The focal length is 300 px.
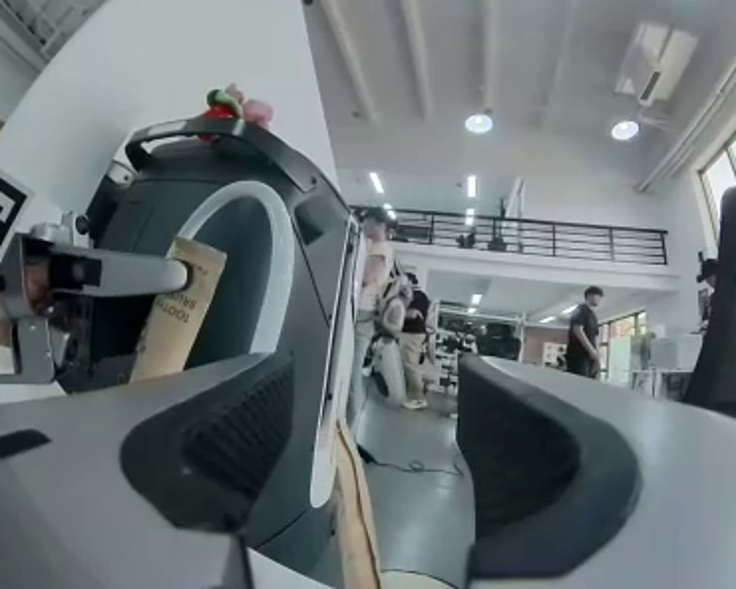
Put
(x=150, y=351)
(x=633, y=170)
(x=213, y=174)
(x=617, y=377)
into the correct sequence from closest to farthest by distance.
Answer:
(x=150, y=351) < (x=213, y=174) < (x=633, y=170) < (x=617, y=377)

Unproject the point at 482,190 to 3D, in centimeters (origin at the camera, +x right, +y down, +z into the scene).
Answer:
(313.2, -270.2, 749.0)

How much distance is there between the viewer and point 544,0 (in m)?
2.906

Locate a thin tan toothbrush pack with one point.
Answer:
[353, 546]

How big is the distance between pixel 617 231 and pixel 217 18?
753.1cm

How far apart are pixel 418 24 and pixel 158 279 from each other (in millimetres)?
6496

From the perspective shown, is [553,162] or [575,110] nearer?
[575,110]

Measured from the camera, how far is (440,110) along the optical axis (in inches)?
247.23

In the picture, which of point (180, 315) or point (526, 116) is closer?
point (180, 315)

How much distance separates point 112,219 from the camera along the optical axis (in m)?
0.547

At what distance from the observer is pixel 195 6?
1.784ft

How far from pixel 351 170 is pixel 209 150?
846.7 cm

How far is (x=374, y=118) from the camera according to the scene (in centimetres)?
697.8

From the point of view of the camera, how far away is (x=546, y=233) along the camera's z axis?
19.486 feet

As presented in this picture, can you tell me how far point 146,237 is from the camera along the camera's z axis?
19.58 inches

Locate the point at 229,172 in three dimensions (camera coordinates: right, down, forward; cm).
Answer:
(-26.5, -22.0, 50.3)

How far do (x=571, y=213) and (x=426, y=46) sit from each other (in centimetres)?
480.3

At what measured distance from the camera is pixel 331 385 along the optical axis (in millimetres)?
745
